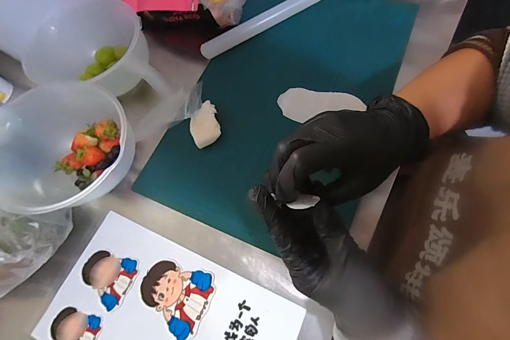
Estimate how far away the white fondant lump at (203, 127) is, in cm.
41.3
